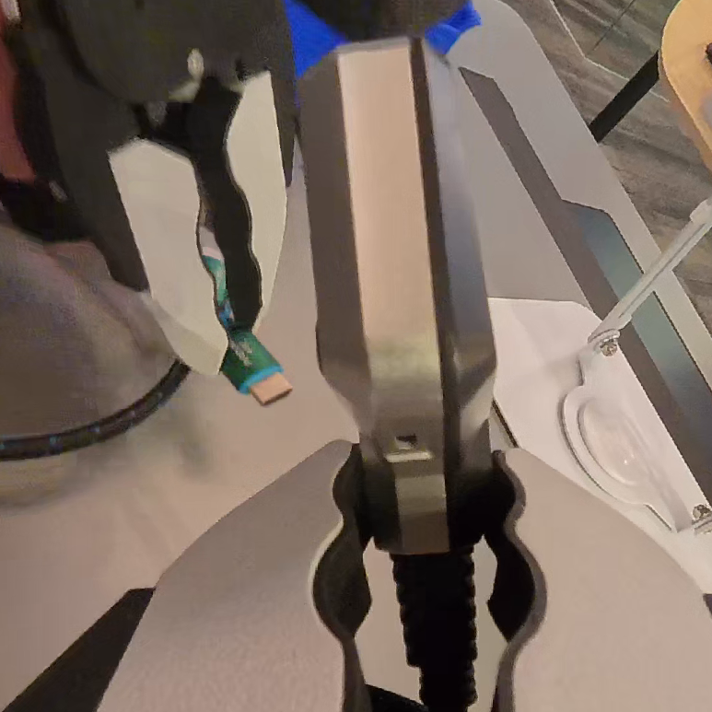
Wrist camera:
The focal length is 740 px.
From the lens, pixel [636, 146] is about 321.1 cm away.
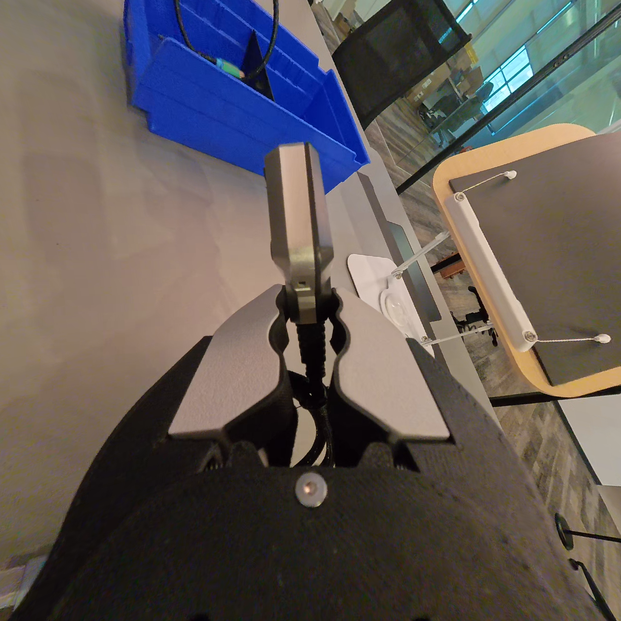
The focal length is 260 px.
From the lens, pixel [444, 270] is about 269.9 cm away.
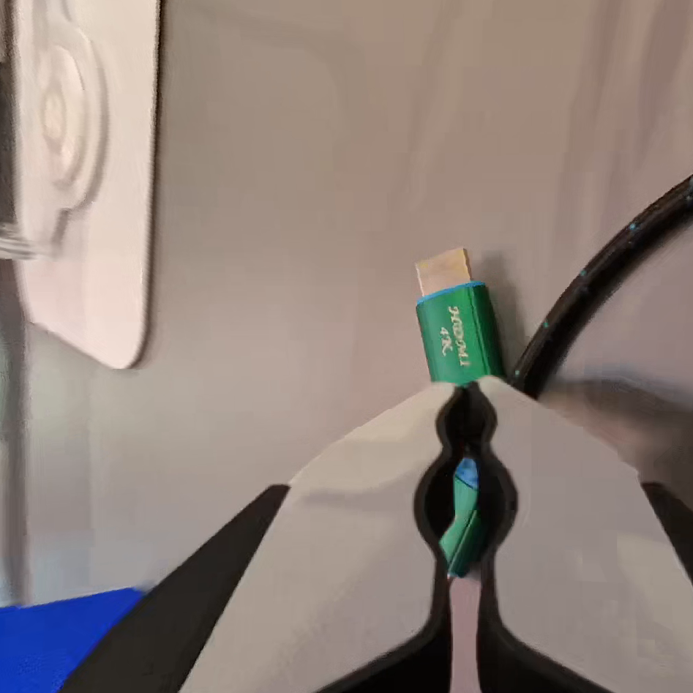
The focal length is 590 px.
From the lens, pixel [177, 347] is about 29.0 cm away.
